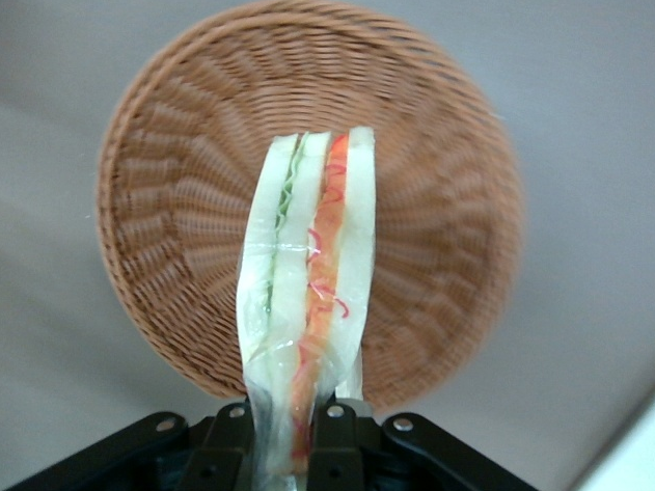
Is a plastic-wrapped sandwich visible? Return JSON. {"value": true}
